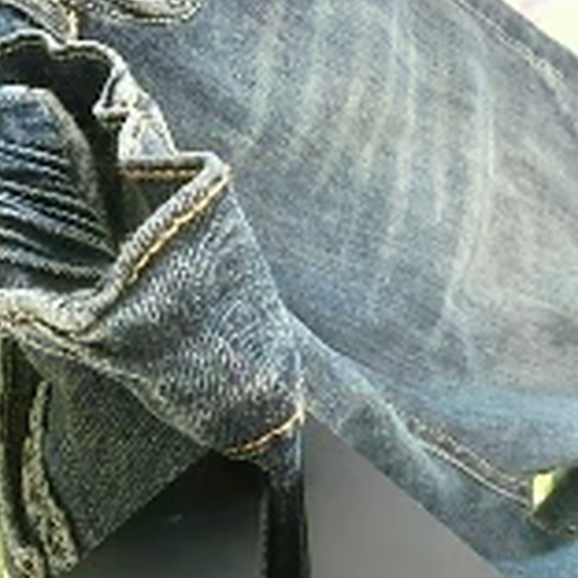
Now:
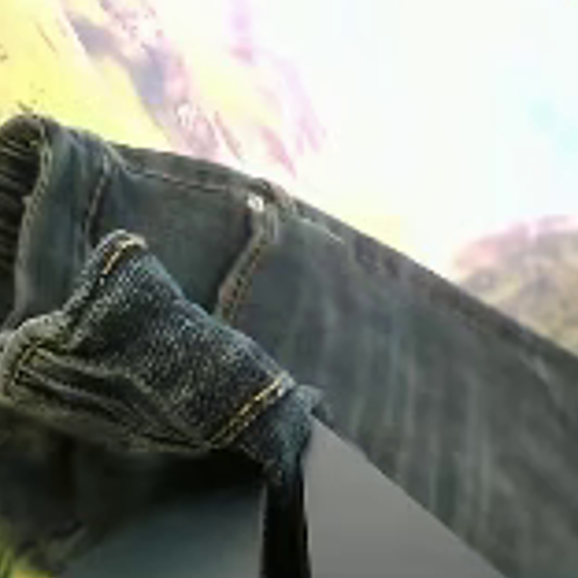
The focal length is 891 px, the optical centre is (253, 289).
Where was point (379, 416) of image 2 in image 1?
[379, 101]
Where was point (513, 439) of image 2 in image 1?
[518, 141]
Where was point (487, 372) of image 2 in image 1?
[493, 68]
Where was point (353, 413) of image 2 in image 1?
[351, 94]
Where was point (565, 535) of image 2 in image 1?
[568, 243]
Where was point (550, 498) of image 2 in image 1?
[554, 205]
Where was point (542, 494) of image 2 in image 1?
[547, 201]
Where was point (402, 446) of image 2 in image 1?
[402, 135]
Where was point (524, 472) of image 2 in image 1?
[529, 176]
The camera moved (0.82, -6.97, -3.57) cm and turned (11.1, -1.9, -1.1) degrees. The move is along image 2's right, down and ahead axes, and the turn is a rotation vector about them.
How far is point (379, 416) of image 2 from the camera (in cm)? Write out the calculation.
Match in image 1: (379, 101)
Lens distortion: small
Corrected for the turn = (379, 101) rotated by (-11.1, 1.9, 1.1) degrees = (408, 279)
Disparity in y = 279 - 416 = -137 px
Pixels from centre = 279 - 289 = -10 px
Depth = (focal length * move down - pixels from centre * move ahead) / disparity = (891 * (-6.97) - (-10) * (-3.57)) / (-137) = (-6210.27 - 35.7) / (-137) = -6245.97 / (-137) = 45.6 cm
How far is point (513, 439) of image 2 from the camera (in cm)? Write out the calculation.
Match in image 1: (518, 141)
Lens distortion: small
Corrected for the turn = (518, 141) rotated by (-11.1, 1.9, 1.1) degrees = (548, 320)
Disparity in y = 320 - 439 = -119 px
Pixels from centre = 320 - 289 = 31 px
Depth = (focal length * move down - pixels from centre * move ahead) / disparity = (891 * (-6.97) - 31 * (-3.57)) / (-119) = (-6210.27 - (-110.67)) / (-119) = -6099.6 / (-119) = 51.3 cm
